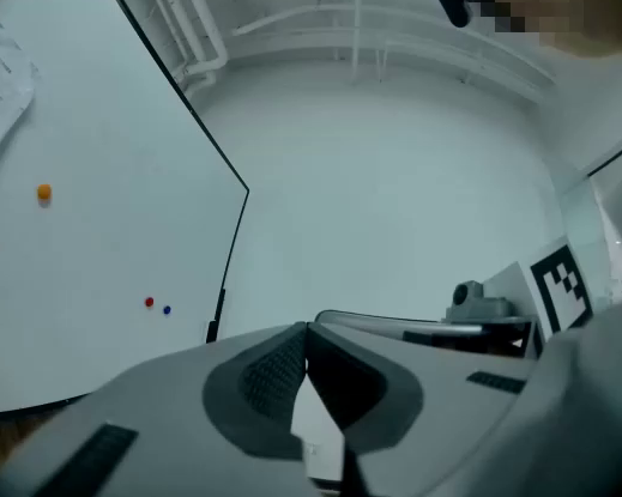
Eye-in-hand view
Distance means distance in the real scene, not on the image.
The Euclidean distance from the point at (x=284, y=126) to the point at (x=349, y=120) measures 47.4 cm.
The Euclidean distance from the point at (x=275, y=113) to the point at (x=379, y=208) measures 110.6 cm.
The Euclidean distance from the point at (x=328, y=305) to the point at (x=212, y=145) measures 86.1 cm.
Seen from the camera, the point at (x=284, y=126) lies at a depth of 113.6 cm.
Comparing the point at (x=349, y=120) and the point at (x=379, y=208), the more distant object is the point at (x=349, y=120).
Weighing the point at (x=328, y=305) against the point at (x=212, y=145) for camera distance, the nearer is the point at (x=212, y=145).
